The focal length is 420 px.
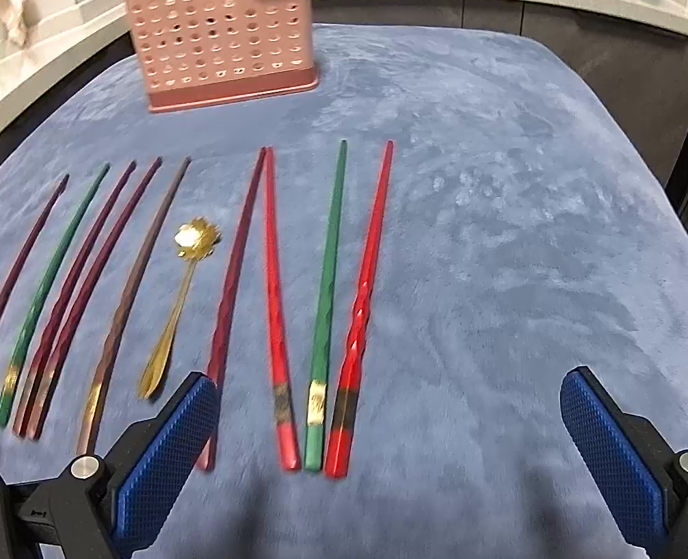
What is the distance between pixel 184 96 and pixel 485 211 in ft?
1.052

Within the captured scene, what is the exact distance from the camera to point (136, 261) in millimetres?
243

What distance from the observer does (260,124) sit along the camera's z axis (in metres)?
0.351

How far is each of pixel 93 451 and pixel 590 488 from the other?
227mm

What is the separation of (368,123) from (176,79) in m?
0.207

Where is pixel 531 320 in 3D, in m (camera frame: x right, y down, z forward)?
(0.095, 0.022, 0.200)

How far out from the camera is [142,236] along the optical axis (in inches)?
10.40

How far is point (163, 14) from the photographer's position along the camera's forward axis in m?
0.317

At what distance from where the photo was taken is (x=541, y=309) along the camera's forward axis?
20.5 centimetres

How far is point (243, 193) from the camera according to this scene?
285 millimetres

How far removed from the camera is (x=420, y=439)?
0.551ft

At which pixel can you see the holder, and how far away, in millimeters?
(224, 29), 334 millimeters

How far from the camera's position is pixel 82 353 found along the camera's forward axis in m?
0.206

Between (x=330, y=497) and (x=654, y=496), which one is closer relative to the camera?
(x=654, y=496)

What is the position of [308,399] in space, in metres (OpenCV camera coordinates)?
(-0.016, 0.053, 0.184)

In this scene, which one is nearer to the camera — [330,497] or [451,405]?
[330,497]

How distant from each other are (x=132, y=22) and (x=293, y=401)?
380 millimetres

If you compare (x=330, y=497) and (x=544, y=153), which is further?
(x=544, y=153)
